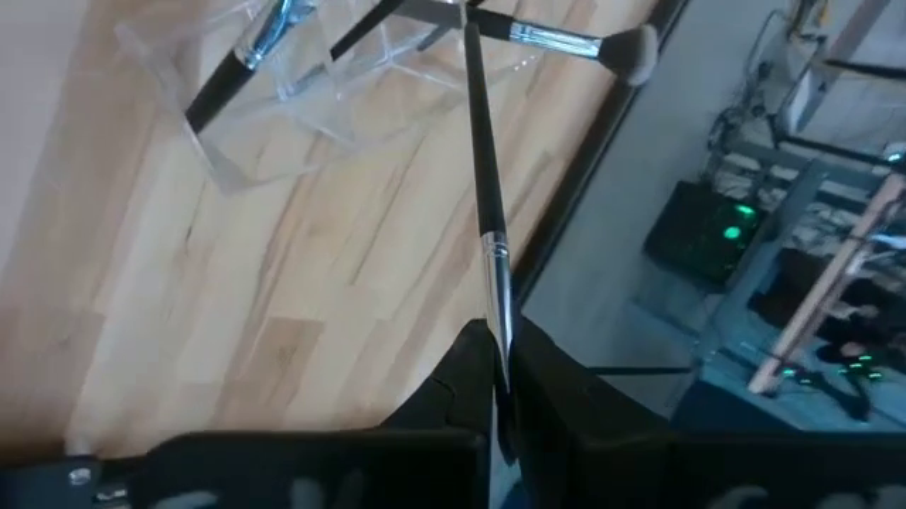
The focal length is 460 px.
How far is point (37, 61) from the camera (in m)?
0.181
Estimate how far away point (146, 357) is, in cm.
26.1
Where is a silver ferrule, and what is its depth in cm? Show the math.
Position in the image: (571, 43)
Endpoints: (512, 30), (597, 49)
Span in pixels = √((597 - 512)² + (49 - 30)²) = 87 px
Actual span ≈ 4.2 cm
Depth = focal length × actual span / span in pixels = 460 × 4.2 / 87 = 22.2 cm
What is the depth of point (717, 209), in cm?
249.2
